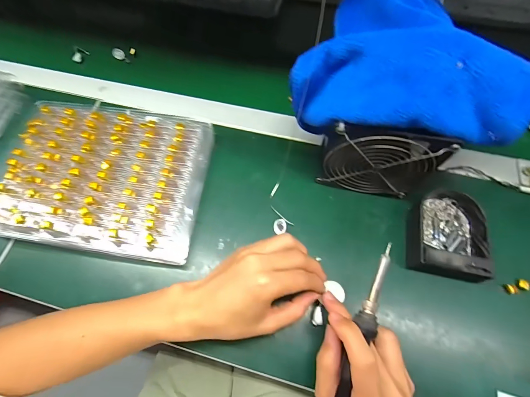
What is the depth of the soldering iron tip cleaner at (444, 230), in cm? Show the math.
Opposite edges: (450, 190), (450, 277)
Actual size ≈ 10.2 cm
Size in the image = 277 - 190 = 87 px
Focal length ≈ 280 px
Depth = focal length × actual size / size in the image = 280 × 10.2 / 87 = 32.8 cm
